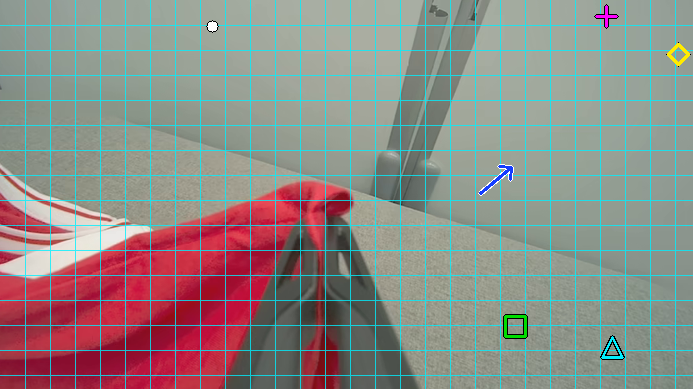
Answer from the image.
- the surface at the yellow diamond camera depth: 48.8 cm
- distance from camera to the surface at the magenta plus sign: 48.3 cm
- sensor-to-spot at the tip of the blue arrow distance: 64.5 cm
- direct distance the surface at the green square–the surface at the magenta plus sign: 39.0 cm
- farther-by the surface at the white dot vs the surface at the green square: 29.3 cm
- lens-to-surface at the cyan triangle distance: 33.1 cm
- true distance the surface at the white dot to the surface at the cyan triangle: 65.3 cm
